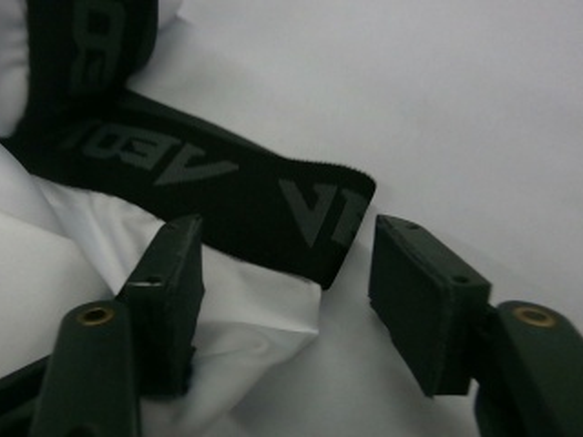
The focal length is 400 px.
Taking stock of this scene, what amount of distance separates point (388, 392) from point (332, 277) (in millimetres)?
32

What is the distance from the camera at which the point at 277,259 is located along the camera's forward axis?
0.098 metres

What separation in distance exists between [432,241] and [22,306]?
9.7cm

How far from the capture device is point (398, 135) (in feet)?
0.441

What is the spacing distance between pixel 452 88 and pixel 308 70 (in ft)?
0.165

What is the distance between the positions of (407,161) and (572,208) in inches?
1.90

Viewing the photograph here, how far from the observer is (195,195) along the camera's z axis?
0.115 m

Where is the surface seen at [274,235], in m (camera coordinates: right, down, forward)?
(-0.005, 0.004, 0.101)

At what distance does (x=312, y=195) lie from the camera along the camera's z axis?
111 millimetres

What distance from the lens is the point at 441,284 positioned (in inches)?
2.72

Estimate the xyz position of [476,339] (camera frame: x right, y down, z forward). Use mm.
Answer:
(30, 20, 68)

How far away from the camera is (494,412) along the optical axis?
0.065 meters

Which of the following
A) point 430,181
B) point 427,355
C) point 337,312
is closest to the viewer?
point 427,355

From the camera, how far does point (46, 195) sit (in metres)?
0.117

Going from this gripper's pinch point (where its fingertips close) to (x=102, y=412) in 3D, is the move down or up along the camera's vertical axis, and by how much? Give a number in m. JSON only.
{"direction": "down", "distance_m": 0.018}

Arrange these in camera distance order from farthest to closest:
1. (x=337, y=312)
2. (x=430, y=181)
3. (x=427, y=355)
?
(x=430, y=181)
(x=337, y=312)
(x=427, y=355)

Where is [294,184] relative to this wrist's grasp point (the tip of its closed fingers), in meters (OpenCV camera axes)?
(0.003, -0.016, 0.002)

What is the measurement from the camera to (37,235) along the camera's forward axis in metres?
0.099

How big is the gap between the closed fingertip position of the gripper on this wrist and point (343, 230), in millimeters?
17

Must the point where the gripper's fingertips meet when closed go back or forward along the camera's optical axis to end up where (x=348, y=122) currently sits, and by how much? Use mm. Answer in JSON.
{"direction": "forward", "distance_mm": 24}

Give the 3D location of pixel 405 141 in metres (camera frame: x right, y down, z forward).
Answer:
(0.037, -0.025, 0.134)

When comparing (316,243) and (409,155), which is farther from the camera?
(409,155)

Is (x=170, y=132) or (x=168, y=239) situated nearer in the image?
(x=168, y=239)

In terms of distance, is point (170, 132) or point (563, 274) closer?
point (563, 274)

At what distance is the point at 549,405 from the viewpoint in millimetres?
51

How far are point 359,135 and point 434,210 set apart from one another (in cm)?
3.4

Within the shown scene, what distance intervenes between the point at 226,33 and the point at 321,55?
0.039m
